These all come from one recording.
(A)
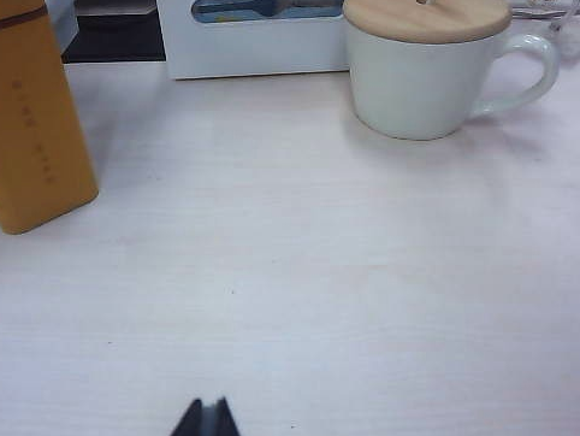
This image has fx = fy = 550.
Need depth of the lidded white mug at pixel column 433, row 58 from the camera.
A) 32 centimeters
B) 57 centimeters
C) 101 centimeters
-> A
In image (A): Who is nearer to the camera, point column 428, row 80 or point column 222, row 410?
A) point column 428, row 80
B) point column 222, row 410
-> B
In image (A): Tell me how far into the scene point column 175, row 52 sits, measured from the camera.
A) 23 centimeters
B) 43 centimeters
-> B
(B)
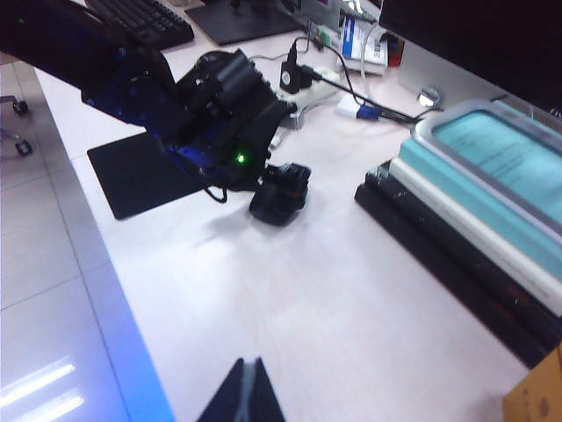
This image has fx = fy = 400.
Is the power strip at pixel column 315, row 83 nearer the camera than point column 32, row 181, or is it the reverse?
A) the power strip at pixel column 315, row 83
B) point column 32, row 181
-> A
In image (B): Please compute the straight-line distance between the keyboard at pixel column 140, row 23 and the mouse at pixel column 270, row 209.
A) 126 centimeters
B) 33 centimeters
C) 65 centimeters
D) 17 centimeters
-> C
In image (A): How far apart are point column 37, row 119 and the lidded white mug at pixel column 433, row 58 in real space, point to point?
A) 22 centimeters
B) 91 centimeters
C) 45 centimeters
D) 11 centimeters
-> A
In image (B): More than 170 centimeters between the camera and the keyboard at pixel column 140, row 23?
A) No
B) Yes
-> A
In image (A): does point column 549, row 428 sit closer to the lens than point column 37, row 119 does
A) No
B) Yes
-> B
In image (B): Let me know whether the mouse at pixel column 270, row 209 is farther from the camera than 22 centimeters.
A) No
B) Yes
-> B
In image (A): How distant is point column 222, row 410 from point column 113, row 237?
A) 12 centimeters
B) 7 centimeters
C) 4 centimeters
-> A
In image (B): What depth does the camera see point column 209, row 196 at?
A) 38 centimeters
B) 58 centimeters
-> B
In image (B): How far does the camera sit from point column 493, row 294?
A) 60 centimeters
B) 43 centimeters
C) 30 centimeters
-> B
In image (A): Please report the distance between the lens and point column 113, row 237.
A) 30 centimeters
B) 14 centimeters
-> A
